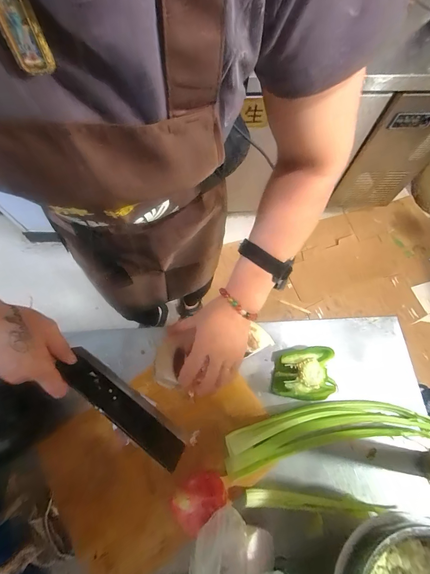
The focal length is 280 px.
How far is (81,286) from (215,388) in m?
1.405

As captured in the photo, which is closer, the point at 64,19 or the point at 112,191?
the point at 64,19

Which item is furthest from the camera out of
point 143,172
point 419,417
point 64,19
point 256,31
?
point 419,417

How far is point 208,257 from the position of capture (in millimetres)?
679

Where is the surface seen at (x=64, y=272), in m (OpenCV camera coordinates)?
(-0.841, -0.081, 1.544)

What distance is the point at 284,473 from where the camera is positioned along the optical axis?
445 millimetres

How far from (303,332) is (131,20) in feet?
1.600

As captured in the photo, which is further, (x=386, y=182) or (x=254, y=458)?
(x=386, y=182)

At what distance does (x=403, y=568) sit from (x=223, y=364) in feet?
1.145

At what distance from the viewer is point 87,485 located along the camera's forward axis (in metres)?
0.409

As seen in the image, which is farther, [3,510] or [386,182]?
[386,182]

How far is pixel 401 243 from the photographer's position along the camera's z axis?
1.501m

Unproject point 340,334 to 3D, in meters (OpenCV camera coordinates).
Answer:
(0.240, 0.090, 0.530)

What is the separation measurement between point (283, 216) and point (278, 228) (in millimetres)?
17

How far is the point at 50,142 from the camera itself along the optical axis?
199 millimetres

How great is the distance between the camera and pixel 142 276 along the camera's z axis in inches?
25.98

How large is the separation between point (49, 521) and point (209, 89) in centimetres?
56.8

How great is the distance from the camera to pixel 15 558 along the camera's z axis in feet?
1.187

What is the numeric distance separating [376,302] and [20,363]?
146.7 centimetres

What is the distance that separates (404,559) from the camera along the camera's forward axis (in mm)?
361

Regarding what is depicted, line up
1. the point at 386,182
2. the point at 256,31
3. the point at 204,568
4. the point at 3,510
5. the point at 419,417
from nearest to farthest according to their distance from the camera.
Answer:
the point at 256,31 < the point at 204,568 < the point at 3,510 < the point at 419,417 < the point at 386,182

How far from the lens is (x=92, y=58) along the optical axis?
16.2 cm

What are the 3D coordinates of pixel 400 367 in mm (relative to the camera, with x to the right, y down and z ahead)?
(333, 145, 496)
